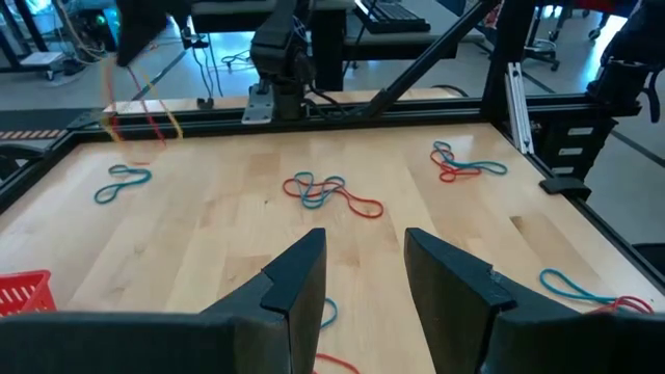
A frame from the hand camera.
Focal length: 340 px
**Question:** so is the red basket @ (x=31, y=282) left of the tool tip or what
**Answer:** Yes.

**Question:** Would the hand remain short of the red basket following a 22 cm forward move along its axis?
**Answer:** No.

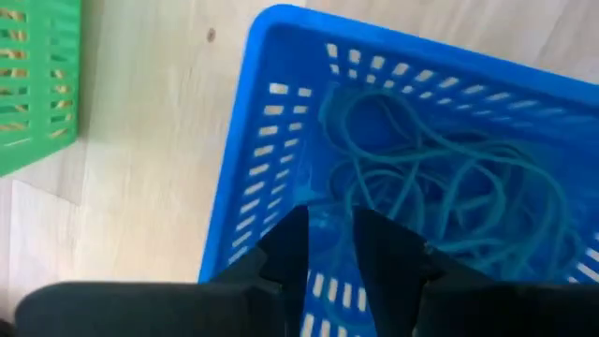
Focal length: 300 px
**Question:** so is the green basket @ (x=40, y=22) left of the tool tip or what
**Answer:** Yes.

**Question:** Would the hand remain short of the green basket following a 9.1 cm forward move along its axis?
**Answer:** No.

